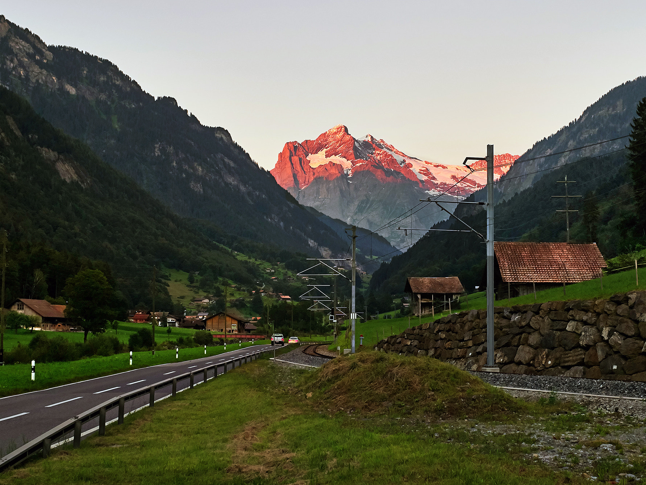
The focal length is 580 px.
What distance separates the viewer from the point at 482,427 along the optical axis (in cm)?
1297

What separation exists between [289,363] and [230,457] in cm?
3409

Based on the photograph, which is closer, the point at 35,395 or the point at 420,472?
the point at 420,472

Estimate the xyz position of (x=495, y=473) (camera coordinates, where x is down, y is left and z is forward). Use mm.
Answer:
(3362, -2517, 8411)

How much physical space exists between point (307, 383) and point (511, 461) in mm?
14165

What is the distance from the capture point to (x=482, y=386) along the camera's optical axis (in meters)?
16.5

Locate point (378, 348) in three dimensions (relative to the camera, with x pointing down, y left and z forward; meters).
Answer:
(10.12, -5.31, 55.31)

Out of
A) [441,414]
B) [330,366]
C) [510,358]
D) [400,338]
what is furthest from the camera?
[400,338]

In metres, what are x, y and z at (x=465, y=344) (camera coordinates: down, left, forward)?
(6.39, -8.95, 36.35)

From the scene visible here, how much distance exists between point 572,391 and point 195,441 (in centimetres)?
1289

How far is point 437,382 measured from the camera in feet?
55.0

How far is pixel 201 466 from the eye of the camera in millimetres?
10469

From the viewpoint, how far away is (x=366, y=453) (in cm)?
1039

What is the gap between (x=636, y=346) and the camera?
2236cm

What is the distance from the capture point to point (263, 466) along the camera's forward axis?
35.0 ft

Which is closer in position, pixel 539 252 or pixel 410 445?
pixel 410 445

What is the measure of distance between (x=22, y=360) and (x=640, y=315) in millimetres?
45679

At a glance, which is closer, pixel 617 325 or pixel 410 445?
pixel 410 445

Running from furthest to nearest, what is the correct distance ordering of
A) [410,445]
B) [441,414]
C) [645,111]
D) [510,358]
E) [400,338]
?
[645,111]
[400,338]
[510,358]
[441,414]
[410,445]

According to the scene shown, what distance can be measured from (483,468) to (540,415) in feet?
21.4

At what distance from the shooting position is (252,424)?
52.3ft

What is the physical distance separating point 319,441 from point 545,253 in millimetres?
49965

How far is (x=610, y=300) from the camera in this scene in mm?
24674
